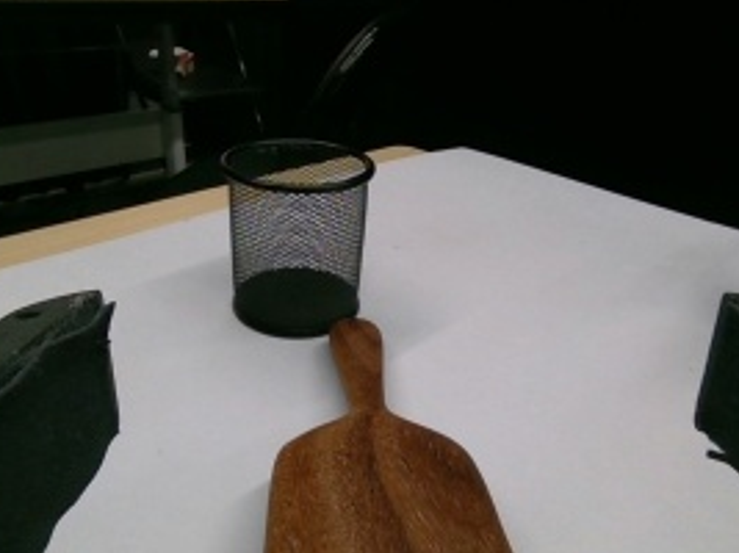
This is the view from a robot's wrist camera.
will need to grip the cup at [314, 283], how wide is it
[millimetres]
roughly 78 millimetres

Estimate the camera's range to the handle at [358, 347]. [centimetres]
roughly 32.0 centimetres

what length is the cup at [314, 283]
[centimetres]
roughly 12.7 centimetres

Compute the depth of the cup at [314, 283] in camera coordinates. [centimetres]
roughly 35.4 centimetres

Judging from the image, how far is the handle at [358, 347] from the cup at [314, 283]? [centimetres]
roughly 5.5 centimetres

